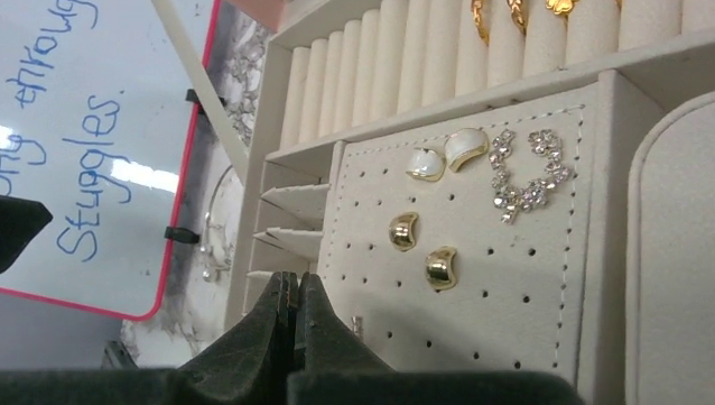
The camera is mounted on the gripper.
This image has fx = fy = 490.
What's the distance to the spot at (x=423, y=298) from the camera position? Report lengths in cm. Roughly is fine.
15
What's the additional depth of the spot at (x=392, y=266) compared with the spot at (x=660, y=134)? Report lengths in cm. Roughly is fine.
6
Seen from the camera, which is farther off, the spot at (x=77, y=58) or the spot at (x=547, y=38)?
spot at (x=77, y=58)
